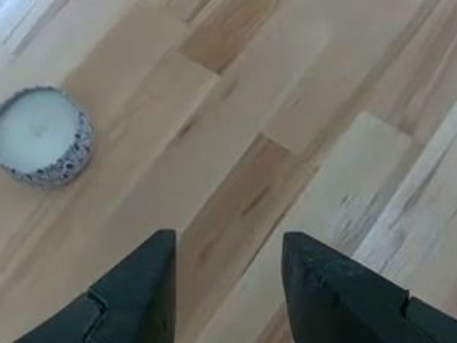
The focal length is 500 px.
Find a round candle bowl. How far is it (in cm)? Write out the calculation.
Position in the image: (39, 124)
Edge pixels: (5, 101), (78, 174)
Apparent size = sqrt((78 - 5)^2 + (174 - 101)^2) = 103 px
Physical size ≈ 6.5 cm
Distance from the camera = focal length * physical size / apparent size = 500 * 6.5 / 103 = 31.6 cm
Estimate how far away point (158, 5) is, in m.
0.362
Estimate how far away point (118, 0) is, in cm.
36.8
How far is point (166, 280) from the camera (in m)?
0.086
